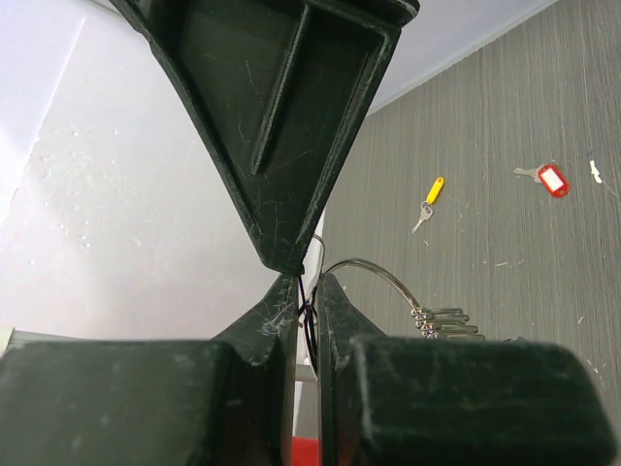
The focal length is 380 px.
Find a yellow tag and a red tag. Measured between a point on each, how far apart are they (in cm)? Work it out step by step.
Yellow tag: pixel (437, 188), depth ≈ 62.1 cm
Red tag: pixel (550, 177), depth ≈ 46.9 cm
Gap in the image plane ≈ 9.2 cm
Depth gap = 62.1 − 46.9 = 15.2 cm
Distance = √(gap in the image plane² + depth gap²) = √(9.2² + 15.2²) = 17.8 cm
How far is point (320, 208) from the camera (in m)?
0.119
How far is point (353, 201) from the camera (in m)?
0.814
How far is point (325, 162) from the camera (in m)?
0.114
